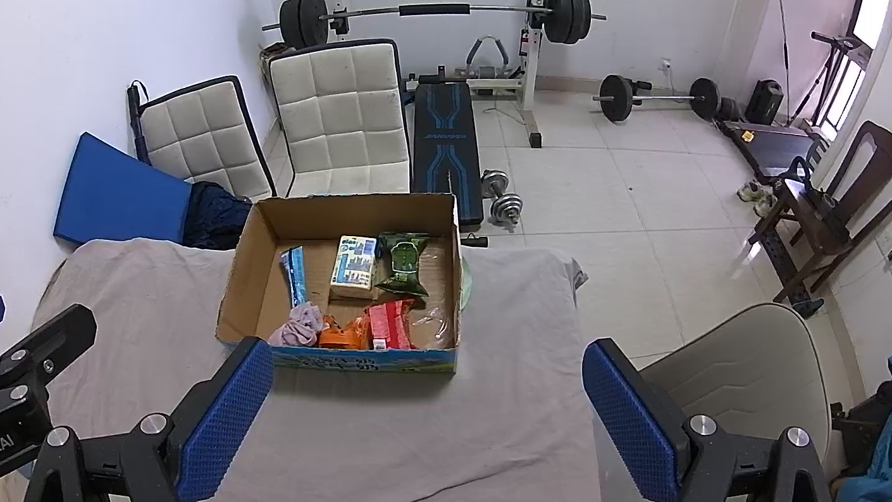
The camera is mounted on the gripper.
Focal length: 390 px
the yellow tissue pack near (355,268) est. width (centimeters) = 6
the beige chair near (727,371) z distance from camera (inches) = 20
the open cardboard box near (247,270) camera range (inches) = 22
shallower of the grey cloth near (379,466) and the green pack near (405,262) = grey cloth
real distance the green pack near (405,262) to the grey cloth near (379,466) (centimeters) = 30
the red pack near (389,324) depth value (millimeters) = 534
